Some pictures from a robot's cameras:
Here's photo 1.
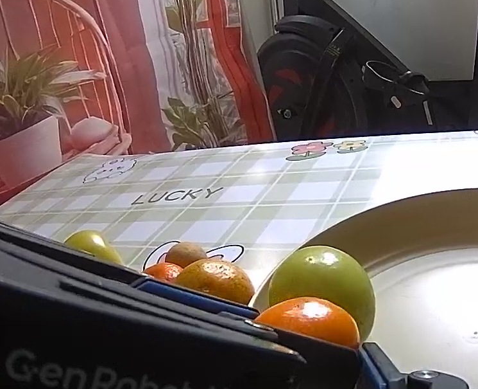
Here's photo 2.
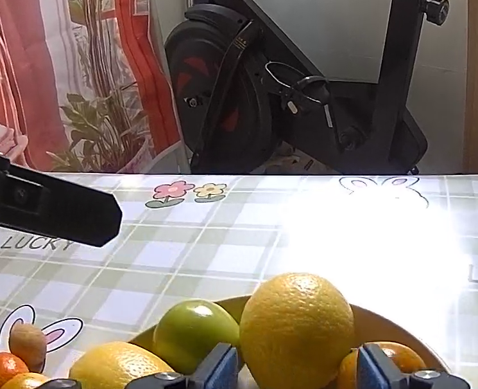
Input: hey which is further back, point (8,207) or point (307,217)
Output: point (307,217)
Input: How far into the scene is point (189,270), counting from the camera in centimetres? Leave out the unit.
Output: 35.1
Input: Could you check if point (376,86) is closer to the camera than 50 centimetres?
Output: no
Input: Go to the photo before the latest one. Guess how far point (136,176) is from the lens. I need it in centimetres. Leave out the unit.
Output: 53.6
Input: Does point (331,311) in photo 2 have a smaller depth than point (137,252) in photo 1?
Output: yes
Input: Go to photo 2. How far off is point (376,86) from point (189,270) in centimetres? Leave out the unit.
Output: 73.9
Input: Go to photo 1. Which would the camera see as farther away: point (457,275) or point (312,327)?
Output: point (457,275)
